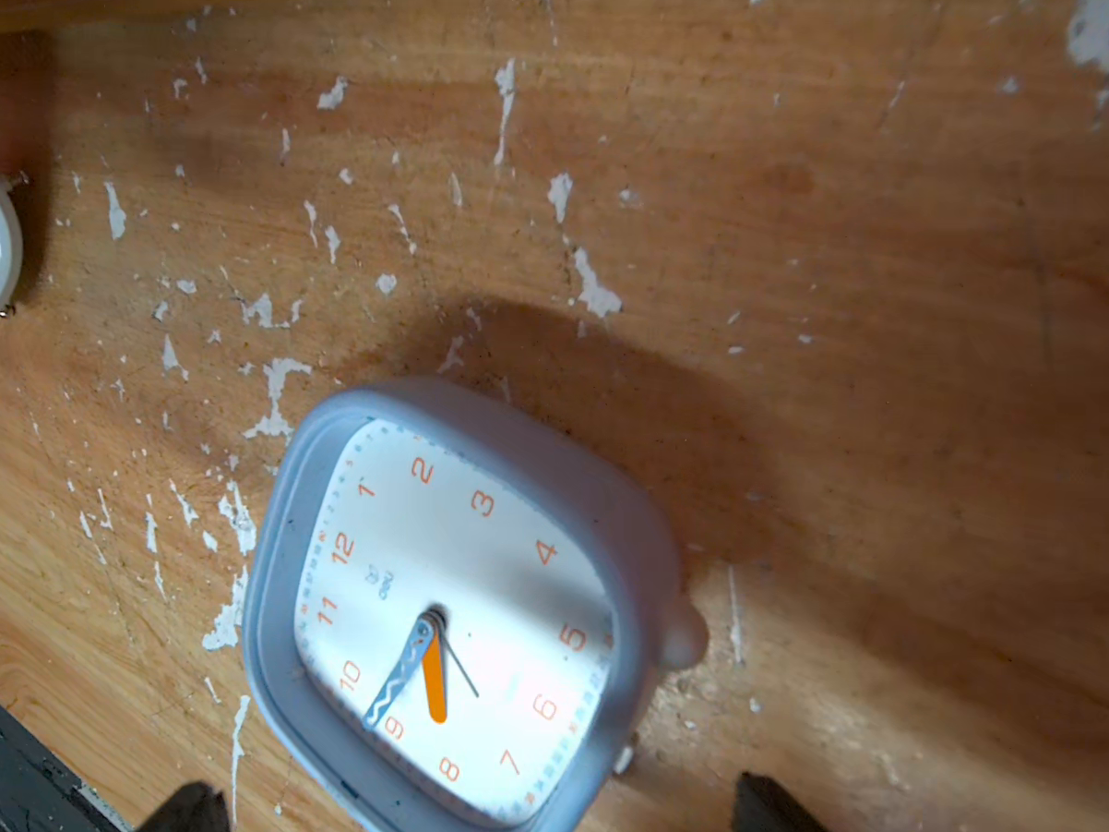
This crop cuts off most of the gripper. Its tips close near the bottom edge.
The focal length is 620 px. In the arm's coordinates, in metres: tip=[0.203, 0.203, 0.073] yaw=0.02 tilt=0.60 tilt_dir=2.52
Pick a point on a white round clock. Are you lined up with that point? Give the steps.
White round clock: pixel (467, 611)
Going straight down, the gripper lands at: (562, 712)
Gap right in the image: about -0.022 m
Gap up in the image: about 0.015 m
Image right, in the arm's axes = (cos(yaw), sin(yaw)) = (cos(0.02), sin(0.02)) = (1.000, 0.020)
Image up, in the arm's axes = (-sin(yaw), cos(yaw)) = (-0.020, 1.000)
Move = gap right * image right + gap up * image up = -0.022 * (1.000, 0.020) + 0.015 * (-0.020, 1.000) = (-0.022, 0.015) m
Goal = tip + move = (0.203, 0.203) + (-0.022, 0.015) = (0.181, 0.218) m
Distance to move = sqrt((-0.022)^2 + 0.015^2) = 0.027 m
Lined up (within 0.02 m)? 0.027 >= 0.02, so no
